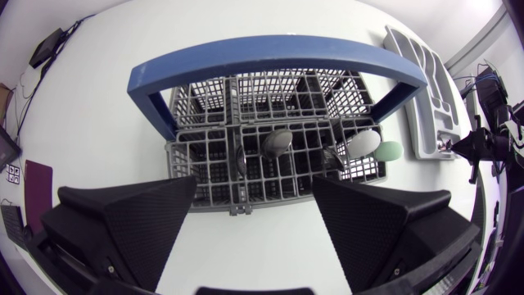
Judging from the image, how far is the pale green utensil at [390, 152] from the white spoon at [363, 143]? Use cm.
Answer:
4.0cm
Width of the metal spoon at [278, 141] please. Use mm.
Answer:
20mm
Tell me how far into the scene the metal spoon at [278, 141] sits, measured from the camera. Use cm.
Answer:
13.9cm
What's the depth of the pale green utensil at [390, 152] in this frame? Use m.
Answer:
0.149m
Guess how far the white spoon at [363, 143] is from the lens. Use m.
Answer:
0.144m
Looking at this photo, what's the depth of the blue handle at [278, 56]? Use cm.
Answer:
7.4cm
